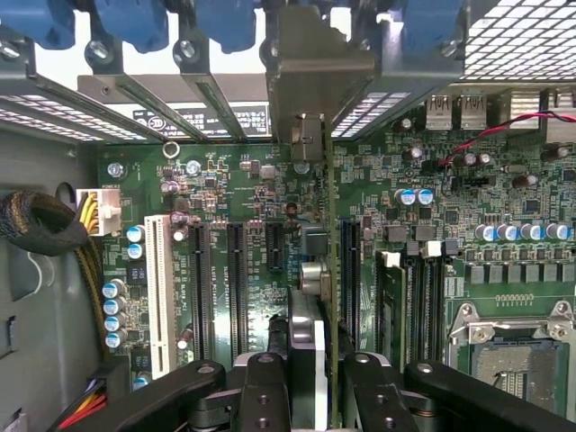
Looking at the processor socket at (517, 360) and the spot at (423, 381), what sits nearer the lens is the spot at (423, 381).
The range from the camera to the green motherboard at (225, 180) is 19 centimetres.
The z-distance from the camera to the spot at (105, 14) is 7 centimetres.
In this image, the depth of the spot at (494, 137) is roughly 19 centimetres.
